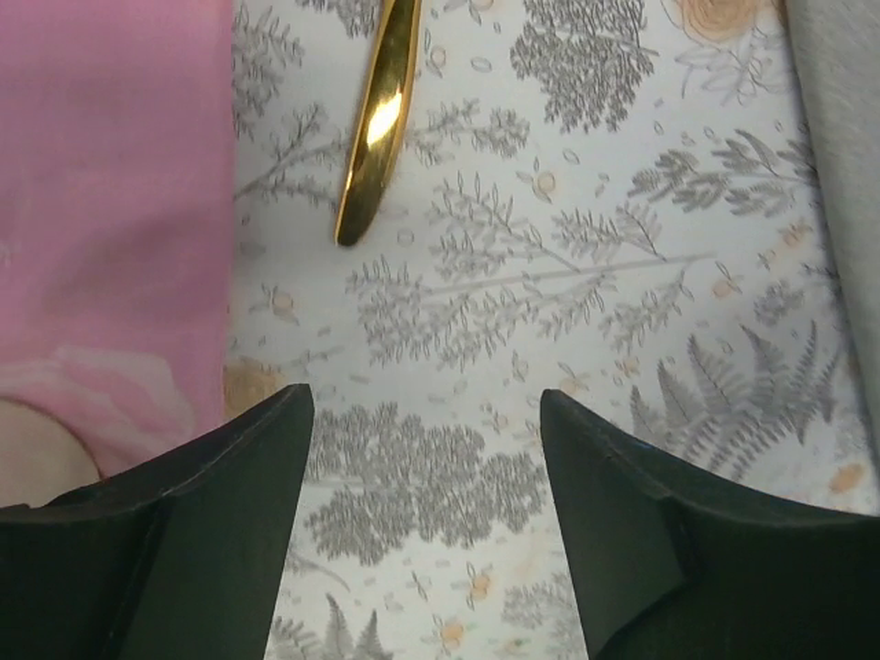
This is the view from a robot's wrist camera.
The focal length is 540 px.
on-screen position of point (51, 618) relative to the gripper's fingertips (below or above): Below.
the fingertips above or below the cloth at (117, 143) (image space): Below.
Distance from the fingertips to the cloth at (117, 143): 12.6 centimetres.
